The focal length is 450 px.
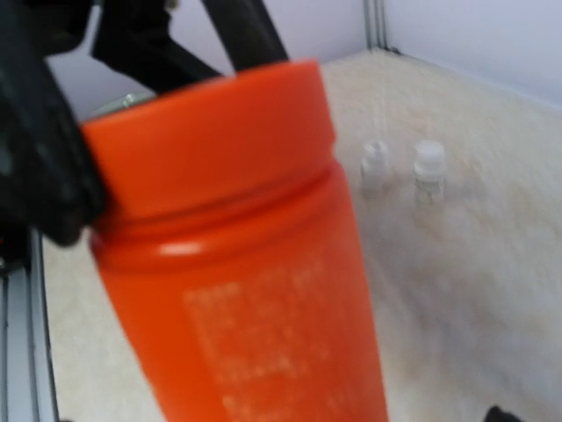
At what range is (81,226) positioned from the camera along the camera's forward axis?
0.064 m

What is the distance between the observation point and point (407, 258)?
1.327 ft

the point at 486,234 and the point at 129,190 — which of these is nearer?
the point at 129,190

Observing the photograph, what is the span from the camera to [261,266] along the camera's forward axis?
0.067 metres

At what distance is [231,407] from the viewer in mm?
73

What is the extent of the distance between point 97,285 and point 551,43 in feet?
2.260

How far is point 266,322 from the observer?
0.070 metres

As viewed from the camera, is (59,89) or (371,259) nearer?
(59,89)

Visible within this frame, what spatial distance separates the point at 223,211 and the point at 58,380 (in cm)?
37.0

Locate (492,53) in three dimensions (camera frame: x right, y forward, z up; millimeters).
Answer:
(363, 687, 266)

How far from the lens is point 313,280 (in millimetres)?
72

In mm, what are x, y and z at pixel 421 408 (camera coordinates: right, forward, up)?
(100, 287, -136)

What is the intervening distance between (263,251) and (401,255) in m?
0.366

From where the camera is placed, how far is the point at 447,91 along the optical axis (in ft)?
2.240

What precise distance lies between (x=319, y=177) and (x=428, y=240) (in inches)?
14.76

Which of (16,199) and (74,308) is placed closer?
(16,199)

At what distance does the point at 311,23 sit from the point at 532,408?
2.632 feet

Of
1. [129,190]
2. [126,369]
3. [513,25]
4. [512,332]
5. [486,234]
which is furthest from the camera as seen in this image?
[513,25]

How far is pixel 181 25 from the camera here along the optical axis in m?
0.752

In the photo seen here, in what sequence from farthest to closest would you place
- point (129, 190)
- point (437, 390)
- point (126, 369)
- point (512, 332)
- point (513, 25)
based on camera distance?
point (513, 25)
point (126, 369)
point (512, 332)
point (437, 390)
point (129, 190)

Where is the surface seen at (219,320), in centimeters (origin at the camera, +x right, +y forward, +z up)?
(-0.9, 6.8, -1.7)

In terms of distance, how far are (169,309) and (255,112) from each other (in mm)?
33

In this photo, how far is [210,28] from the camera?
780 mm
